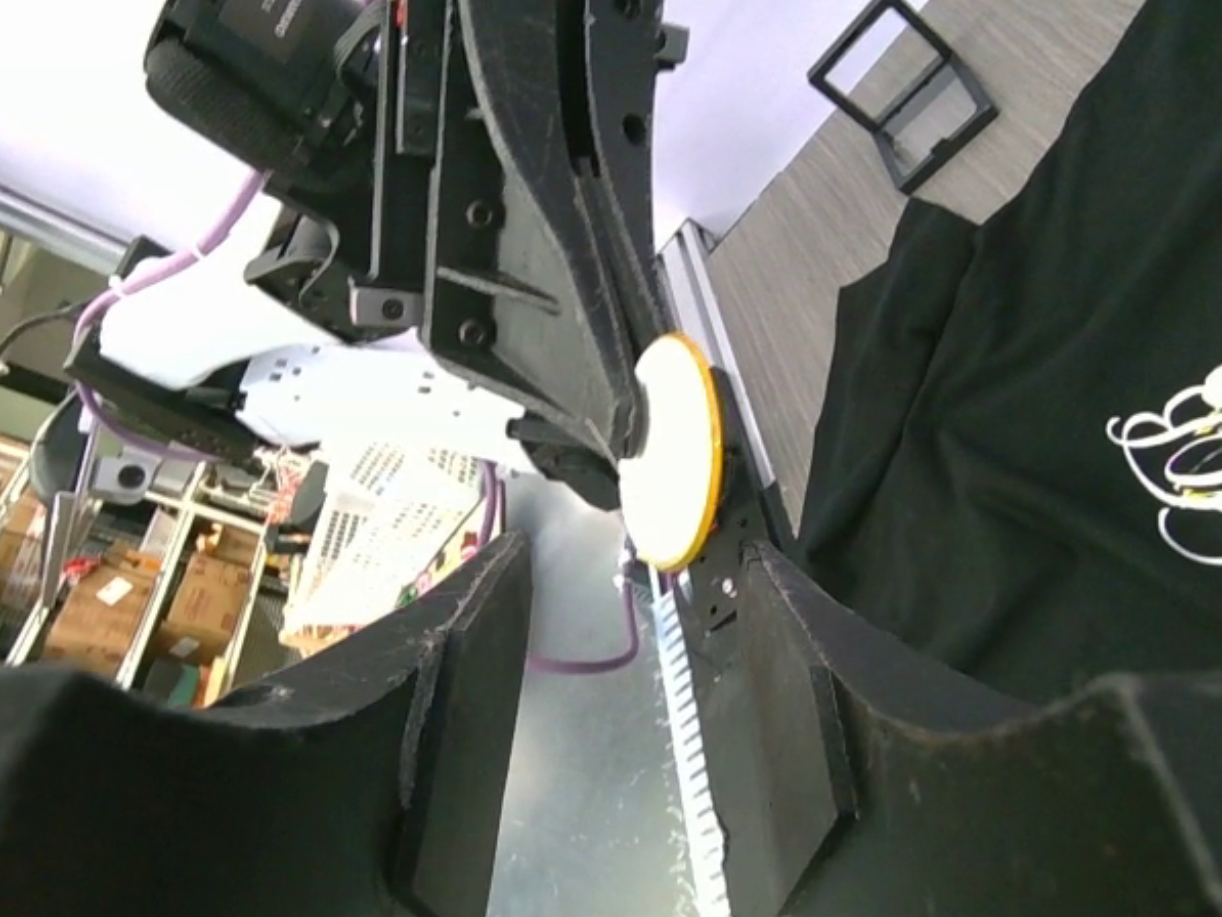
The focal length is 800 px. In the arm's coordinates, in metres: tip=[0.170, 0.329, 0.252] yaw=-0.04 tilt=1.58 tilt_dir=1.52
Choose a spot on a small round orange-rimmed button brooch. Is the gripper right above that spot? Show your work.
Small round orange-rimmed button brooch: pixel (672, 482)
Where the gripper would land: (1184, 802)
Offset right in the image: about 0.018 m, after correcting for the viewing angle (in raw pixels, the point is left of the landing spot)
Offset up in the image: about 0.005 m
Image right, in the arm's axes = (cos(yaw), sin(yaw)) = (cos(-0.04), sin(-0.04)) = (0.999, -0.040)
Image up, in the arm's axes = (-sin(yaw), cos(yaw)) = (0.040, 0.999)
Move = offset right * image right + offset up * image up = 0.018 * (0.999, -0.040) + 0.005 * (0.040, 0.999) = (0.018, 0.004) m
Target = tip + move = (0.170, 0.329) + (0.018, 0.004) = (0.188, 0.333) m
Distance to move = sqrt(0.018^2 + 0.004^2) = 0.018 m
Lined up (within 0.02 m)? 0.018 < 0.02, so yes
